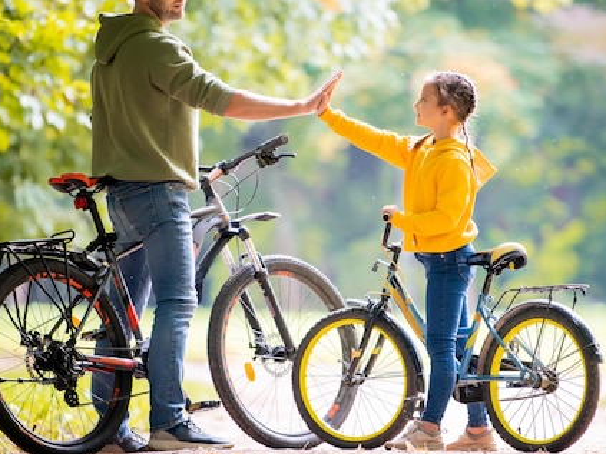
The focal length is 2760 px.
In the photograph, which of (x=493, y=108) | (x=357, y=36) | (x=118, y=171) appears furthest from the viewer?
(x=493, y=108)

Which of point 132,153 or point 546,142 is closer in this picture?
point 132,153

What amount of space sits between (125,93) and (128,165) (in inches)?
12.2

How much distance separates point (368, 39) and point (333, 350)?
57.2ft

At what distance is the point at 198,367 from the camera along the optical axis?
3116 centimetres

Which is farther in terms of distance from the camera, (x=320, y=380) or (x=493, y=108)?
(x=493, y=108)

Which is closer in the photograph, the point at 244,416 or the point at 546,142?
the point at 244,416

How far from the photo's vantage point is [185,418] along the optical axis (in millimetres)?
11461

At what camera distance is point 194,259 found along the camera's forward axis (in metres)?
11.6

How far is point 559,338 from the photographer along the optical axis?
39.6 ft

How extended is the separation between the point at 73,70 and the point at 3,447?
10.9 metres

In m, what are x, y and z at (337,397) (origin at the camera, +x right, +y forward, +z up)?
(0.15, 12.14, -0.75)

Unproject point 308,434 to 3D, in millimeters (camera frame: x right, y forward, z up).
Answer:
(25, 12222, -920)

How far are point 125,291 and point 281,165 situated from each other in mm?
49415

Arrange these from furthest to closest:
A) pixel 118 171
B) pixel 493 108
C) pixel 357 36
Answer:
pixel 493 108, pixel 357 36, pixel 118 171

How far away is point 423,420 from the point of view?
11889 millimetres

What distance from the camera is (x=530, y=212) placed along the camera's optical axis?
61653mm

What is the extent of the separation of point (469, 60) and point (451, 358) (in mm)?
40263

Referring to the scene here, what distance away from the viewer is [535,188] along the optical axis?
203ft

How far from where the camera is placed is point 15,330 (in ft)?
37.3

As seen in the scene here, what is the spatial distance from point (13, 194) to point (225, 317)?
16.4m

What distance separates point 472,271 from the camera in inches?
477

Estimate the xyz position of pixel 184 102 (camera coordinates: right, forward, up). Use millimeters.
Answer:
(-485, 11246, 508)
